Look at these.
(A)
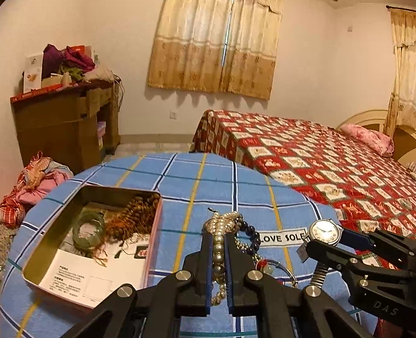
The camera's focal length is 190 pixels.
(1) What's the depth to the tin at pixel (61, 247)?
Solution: Approx. 19 centimeters
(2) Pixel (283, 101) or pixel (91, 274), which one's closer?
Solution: Pixel (91, 274)
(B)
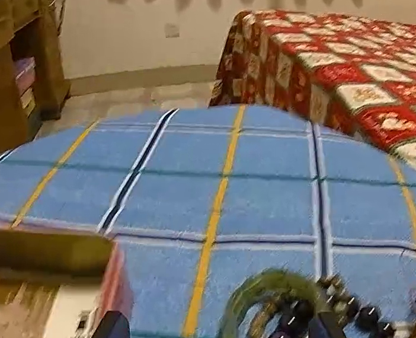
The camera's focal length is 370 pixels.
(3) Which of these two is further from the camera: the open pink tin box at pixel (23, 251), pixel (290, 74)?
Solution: Pixel (290, 74)
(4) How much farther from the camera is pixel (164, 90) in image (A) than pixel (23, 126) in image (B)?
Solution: 74 centimeters
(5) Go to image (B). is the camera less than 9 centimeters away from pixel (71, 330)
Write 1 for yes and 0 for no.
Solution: 0
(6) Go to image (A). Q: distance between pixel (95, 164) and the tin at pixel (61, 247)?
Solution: Approx. 126 centimeters
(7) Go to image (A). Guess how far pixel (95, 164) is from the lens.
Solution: Approx. 127 centimeters
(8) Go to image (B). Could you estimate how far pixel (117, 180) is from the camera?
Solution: Approx. 31 centimeters
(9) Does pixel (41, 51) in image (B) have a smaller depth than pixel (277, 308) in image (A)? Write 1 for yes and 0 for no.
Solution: 0
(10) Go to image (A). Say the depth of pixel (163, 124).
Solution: Approx. 223 centimeters
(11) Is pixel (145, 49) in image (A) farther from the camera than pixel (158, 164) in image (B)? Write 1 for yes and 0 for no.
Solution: 1
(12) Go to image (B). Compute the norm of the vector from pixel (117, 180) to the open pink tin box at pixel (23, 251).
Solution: Approx. 11 centimeters
